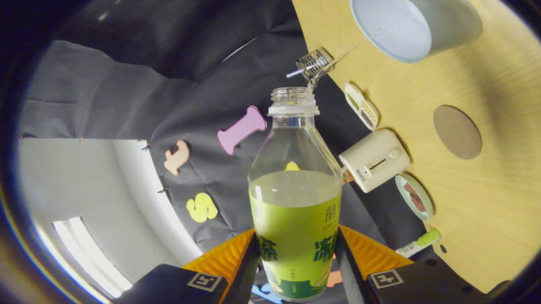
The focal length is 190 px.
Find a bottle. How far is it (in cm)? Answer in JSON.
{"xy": [294, 178], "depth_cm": 9.9}
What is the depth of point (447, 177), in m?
0.356
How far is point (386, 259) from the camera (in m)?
0.082
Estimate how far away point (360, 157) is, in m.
0.460
